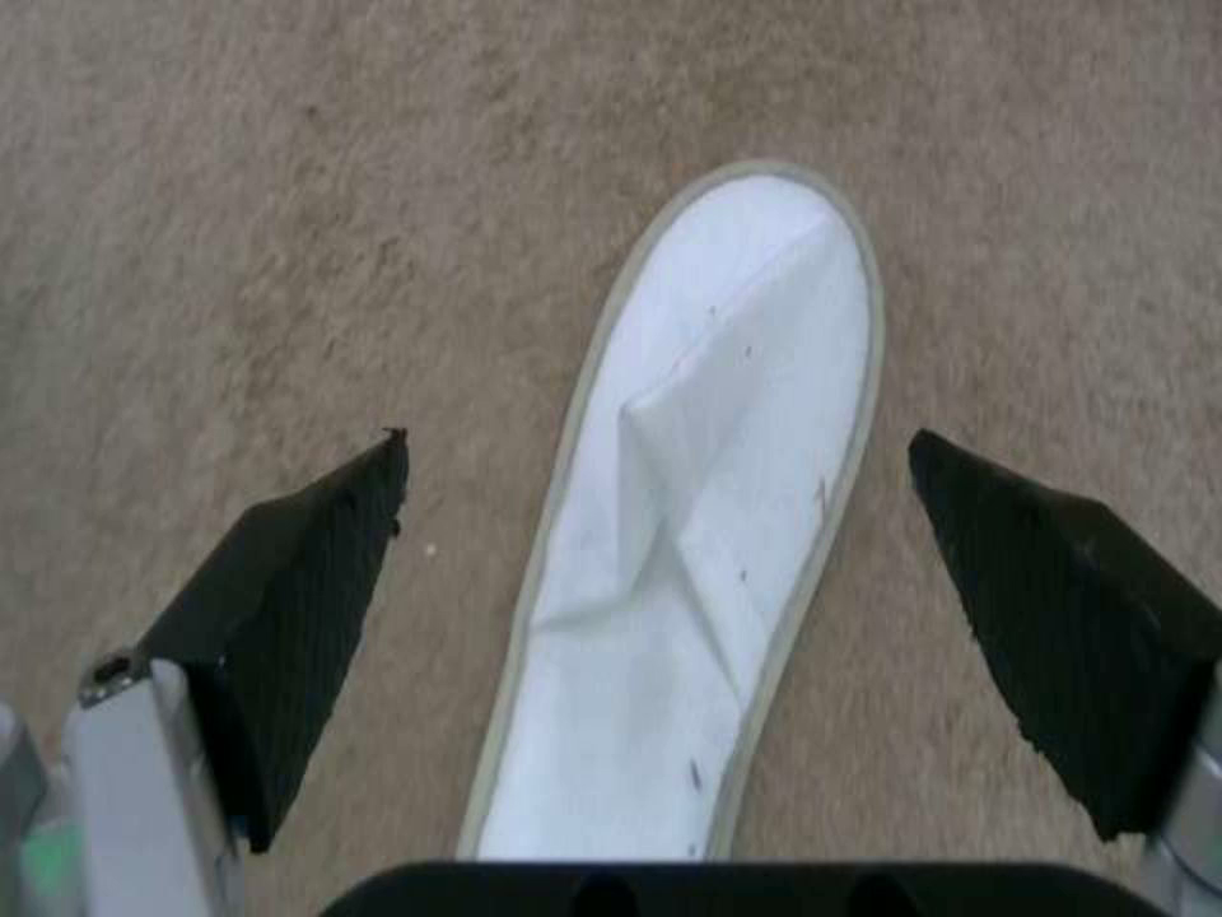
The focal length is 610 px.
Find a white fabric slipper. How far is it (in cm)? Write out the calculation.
Location: (702, 535)
Edge pixels: (549, 488), (820, 573)
Size in pixels = √((820 − 549)² + (573 − 488)²) = 284 px
Actual size ≈ 10.2 cm
Depth = focal length × actual size / size in pixels = 610 × 10.2 / 284 = 21.9 cm
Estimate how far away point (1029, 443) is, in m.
0.24
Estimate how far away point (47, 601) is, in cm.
23.5
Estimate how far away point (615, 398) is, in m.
0.22
